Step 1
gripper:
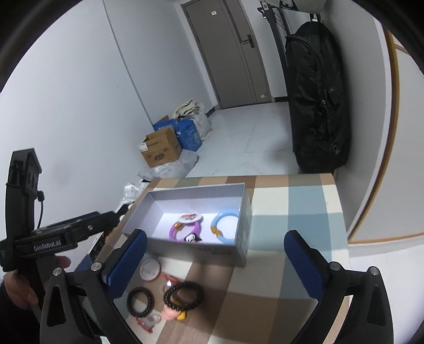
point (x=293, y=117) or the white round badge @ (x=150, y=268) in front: The white round badge @ (x=150, y=268)
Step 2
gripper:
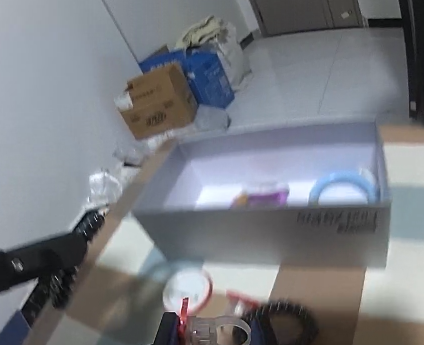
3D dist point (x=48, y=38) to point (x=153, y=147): 62.7cm
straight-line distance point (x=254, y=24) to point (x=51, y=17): 184.0cm
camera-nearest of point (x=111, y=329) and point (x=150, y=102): Point (x=111, y=329)
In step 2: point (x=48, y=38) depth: 99.2cm
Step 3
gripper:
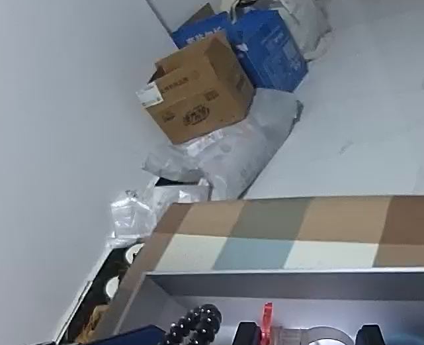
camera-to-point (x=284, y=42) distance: 135.3cm
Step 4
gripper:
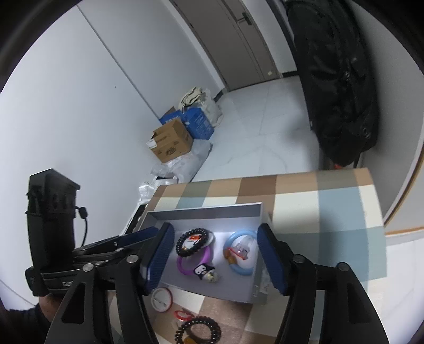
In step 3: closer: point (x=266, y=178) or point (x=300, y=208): Point (x=300, y=208)
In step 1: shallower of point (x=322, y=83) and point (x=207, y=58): Point (x=322, y=83)
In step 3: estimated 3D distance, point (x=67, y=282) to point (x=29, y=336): 18.9cm
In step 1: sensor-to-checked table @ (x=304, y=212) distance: 22.3cm
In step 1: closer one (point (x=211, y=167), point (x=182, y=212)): Point (x=182, y=212)
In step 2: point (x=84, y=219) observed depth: 110.3cm
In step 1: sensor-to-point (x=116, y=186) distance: 102.3cm
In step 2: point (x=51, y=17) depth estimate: 98.8cm
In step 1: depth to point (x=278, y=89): 193.9cm
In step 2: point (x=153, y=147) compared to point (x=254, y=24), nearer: Point (x=153, y=147)
